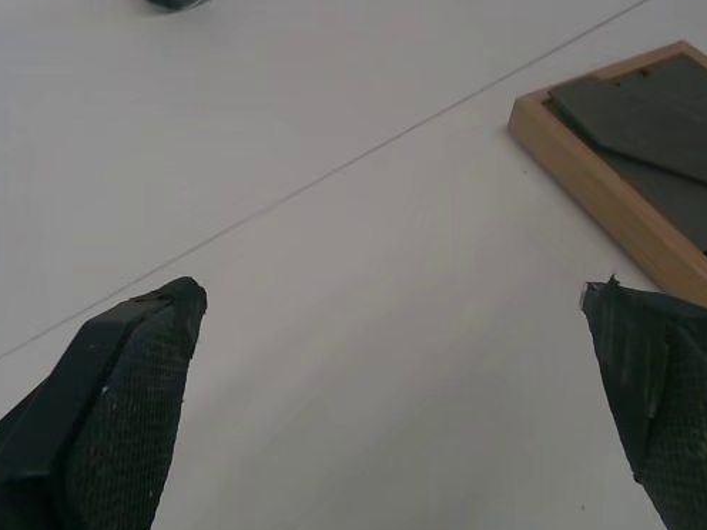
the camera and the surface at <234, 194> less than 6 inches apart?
No
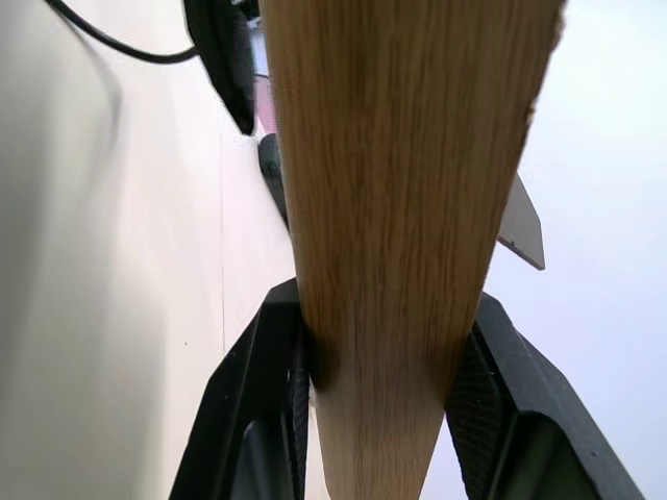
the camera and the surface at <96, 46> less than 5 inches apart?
No
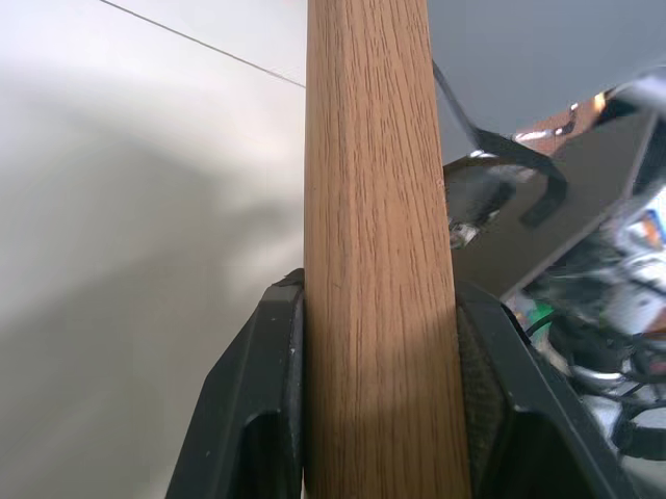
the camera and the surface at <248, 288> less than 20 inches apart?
Yes
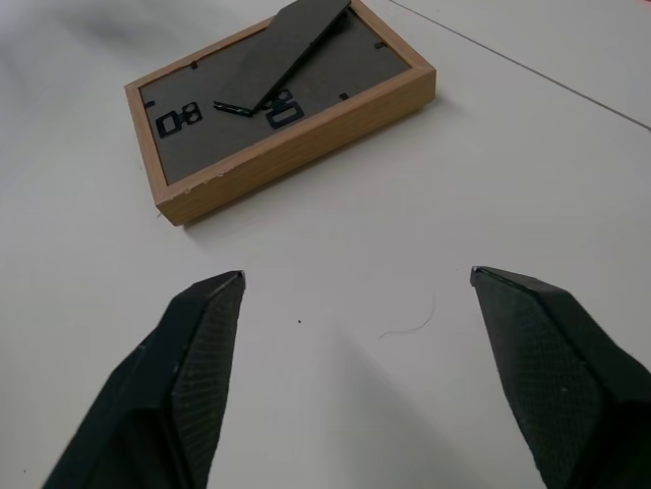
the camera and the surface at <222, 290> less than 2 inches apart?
No
